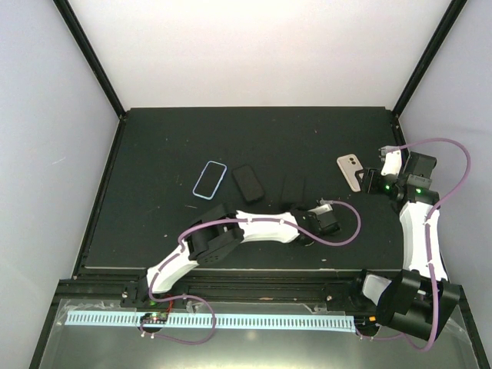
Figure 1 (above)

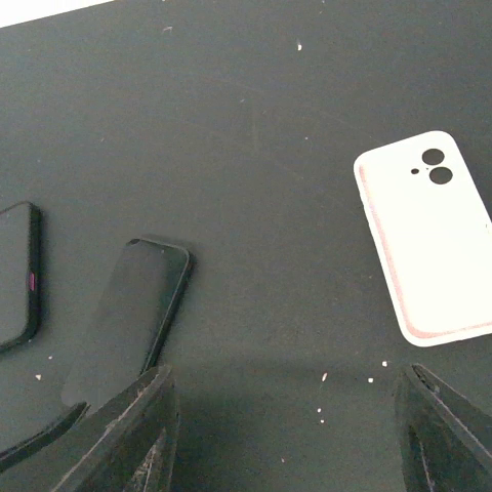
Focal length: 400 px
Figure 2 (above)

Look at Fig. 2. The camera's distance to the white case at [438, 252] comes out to 10.8 inches.
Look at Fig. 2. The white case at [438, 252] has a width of 3.0 inches.
